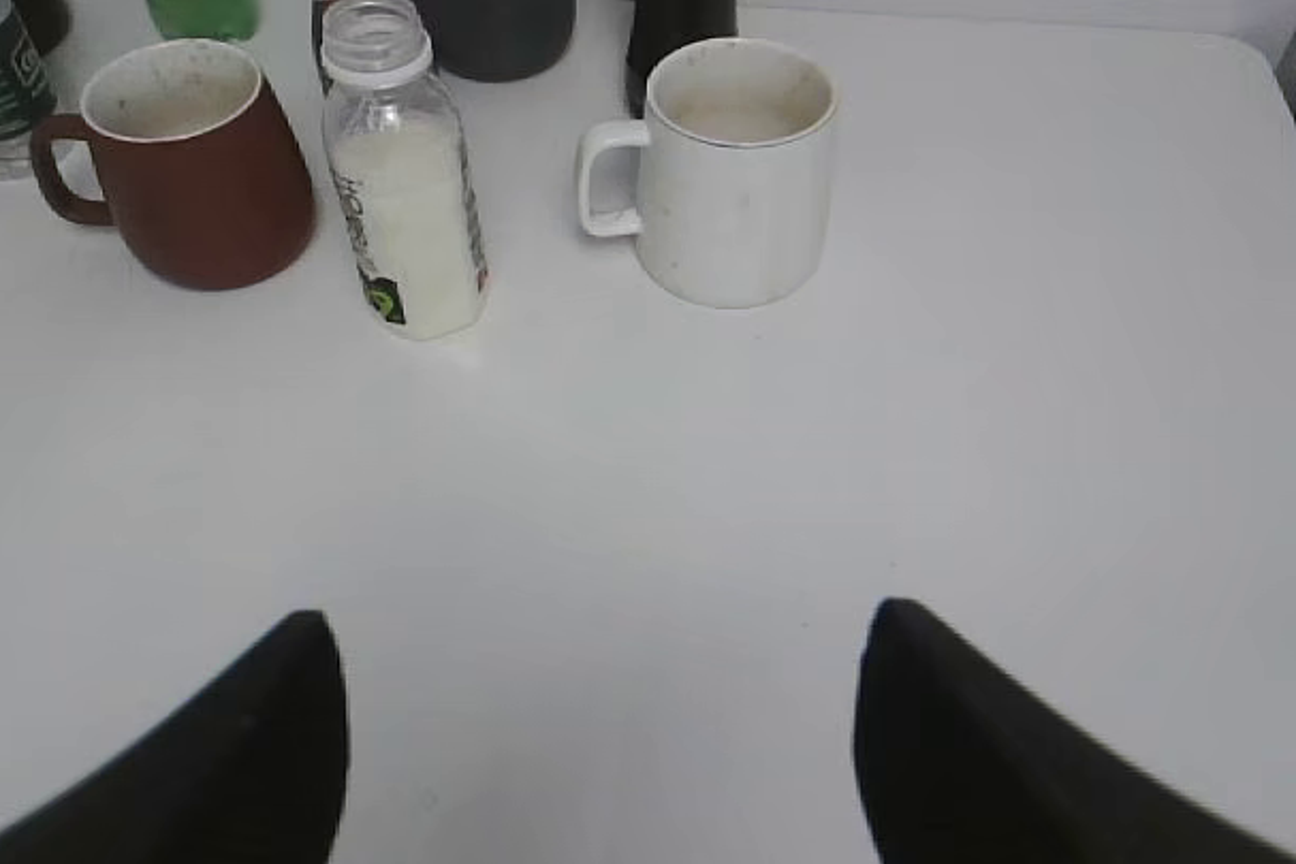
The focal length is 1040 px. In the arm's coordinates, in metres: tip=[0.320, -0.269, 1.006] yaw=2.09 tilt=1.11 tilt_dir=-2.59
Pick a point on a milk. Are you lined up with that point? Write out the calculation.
Milk: at (404, 178)
Spot straight below the gripper: below the picture
Error right in the picture ≈ -0.078 m
Error up in the picture ≈ 0.282 m
Picture right, in the arm's axes = (cos(yaw), sin(yaw)) = (cos(2.09), sin(2.09)) = (-0.496, 0.868)
Picture up, in the arm's axes = (-sin(yaw), cos(yaw)) = (-0.868, -0.496)
Move = error right × picture right + error up × picture up = -0.078 × (-0.496, 0.868) + 0.282 × (-0.868, -0.496) = (-0.206, -0.208) m
Goal = tip + move = (0.320, -0.269) + (-0.206, -0.208) = (0.114, -0.477) m
Length of the move = √((-0.206)² + (-0.208)²) = 0.293 m
Lined up (within 0.02 m)? 0.293 ≥ 0.02, so no
